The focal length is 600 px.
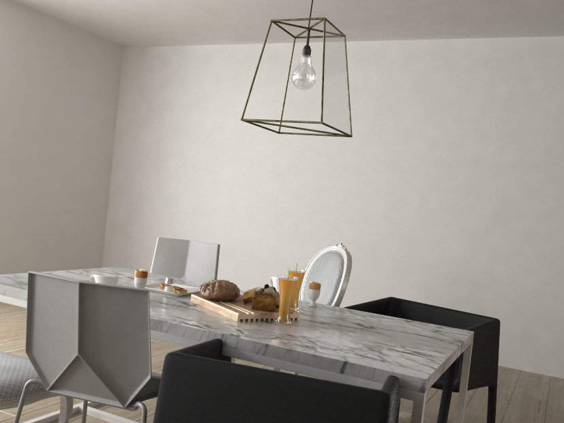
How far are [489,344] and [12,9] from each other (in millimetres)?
4319

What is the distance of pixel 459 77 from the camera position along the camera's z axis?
458cm

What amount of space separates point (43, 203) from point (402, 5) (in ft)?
11.1

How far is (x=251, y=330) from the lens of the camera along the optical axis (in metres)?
1.92

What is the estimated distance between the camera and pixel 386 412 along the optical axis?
53.3 inches

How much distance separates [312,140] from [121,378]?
3.71 metres

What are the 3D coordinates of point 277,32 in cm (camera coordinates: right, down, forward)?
(-4, -145, 492)

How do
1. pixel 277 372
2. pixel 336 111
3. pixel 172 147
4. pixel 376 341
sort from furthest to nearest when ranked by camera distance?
pixel 172 147 > pixel 336 111 > pixel 376 341 > pixel 277 372

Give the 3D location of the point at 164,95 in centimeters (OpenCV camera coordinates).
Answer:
(-111, -110, 574)

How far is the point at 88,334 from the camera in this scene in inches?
61.8

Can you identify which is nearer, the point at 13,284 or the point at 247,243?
the point at 13,284

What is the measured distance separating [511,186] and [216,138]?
255cm

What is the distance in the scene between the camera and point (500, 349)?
439cm

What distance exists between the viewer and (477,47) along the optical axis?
454 centimetres

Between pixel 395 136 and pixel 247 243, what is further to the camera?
pixel 247 243

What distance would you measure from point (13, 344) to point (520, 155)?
11.8ft

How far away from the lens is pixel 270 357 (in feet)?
5.74

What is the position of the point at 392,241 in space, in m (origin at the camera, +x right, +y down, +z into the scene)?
(0.87, 0.23, 4.76)

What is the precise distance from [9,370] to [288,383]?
977 mm

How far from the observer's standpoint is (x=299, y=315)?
2174 millimetres

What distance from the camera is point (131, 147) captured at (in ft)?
19.3

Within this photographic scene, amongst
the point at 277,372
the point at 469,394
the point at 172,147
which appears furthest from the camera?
the point at 172,147

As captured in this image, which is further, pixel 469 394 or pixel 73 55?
pixel 73 55
